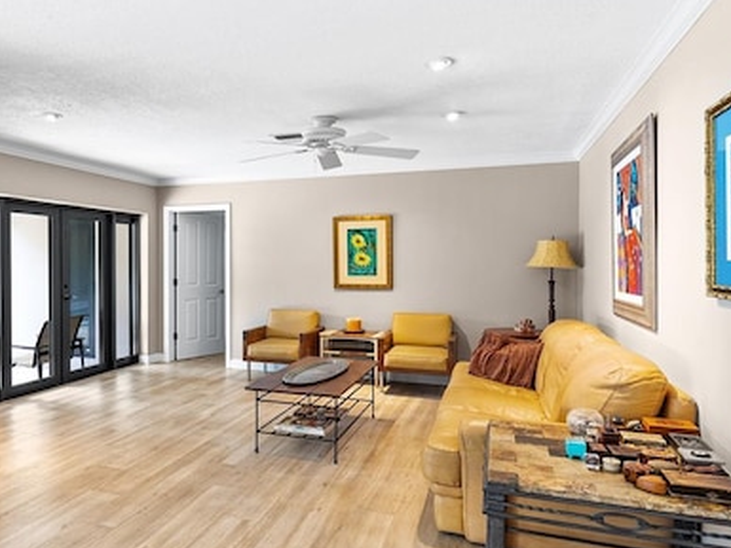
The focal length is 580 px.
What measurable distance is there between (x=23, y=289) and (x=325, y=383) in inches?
132

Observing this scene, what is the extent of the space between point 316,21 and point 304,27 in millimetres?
83

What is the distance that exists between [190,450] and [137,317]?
352 centimetres

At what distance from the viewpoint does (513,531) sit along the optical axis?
284 centimetres

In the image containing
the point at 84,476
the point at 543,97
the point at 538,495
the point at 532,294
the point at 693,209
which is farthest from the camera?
the point at 532,294

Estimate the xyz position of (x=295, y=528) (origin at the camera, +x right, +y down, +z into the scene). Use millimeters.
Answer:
(-375, 1312, 2972)

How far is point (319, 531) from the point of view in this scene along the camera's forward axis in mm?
2954

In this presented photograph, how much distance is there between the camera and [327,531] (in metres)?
2.96

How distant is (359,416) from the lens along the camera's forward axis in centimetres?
504

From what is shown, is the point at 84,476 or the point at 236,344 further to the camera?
the point at 236,344

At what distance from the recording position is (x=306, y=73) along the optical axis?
133 inches

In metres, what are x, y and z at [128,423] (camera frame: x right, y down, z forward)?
(-1.99, 1.26, 4.59)

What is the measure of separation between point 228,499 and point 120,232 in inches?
179

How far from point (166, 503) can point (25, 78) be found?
265cm

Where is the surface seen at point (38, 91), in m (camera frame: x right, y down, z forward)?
(-2.12, -1.19, 3.43)

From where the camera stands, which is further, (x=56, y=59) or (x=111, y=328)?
(x=111, y=328)

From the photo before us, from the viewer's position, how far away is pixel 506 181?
633 centimetres

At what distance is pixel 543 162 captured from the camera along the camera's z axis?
6240 millimetres

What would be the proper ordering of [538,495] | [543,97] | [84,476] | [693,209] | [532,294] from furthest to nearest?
[532,294] > [543,97] > [84,476] > [693,209] > [538,495]

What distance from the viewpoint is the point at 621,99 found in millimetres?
3977

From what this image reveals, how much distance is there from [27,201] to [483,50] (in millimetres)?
4528

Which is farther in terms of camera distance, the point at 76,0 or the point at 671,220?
the point at 671,220

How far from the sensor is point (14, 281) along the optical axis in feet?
16.8
